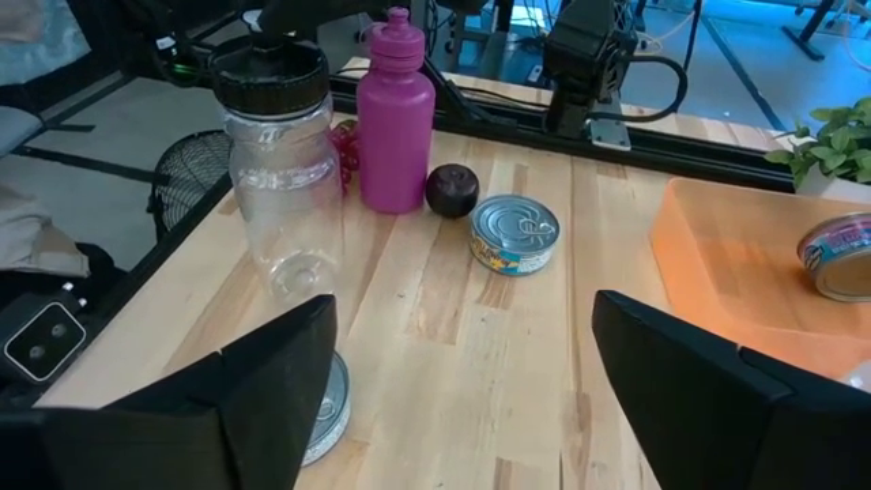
To approach the black lid from its side facing away from the gripper, should you come in from the left or right, in the camera's view?
A. left
B. right
Answer: A. left
If both were the same real size, which would look bigger in the photo: the black lid or the pink bottle seen at [395, 90]?
A. the pink bottle
B. the black lid
Answer: B. the black lid
To set a sponge in the same half of the image as the black lid, should the robot put it in the right or left half?
A. right
B. left
Answer: B. left
If the gripper slid straight sideways into the pink bottle seen at [395, 90], which side of the pink bottle seen at [395, 90], as the camera sees it, would take the hit, right or left?
A. left
B. right
Answer: B. right
